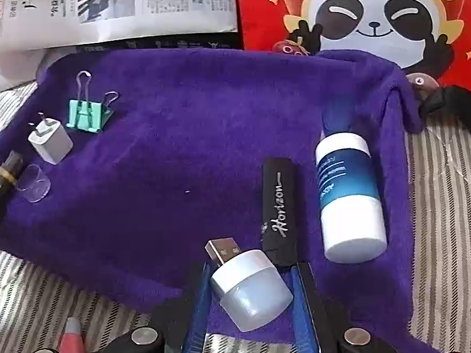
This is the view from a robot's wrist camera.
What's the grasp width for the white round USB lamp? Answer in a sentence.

I'd estimate 2.2 cm.

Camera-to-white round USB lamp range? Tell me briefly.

Depth: 10.4 cm.

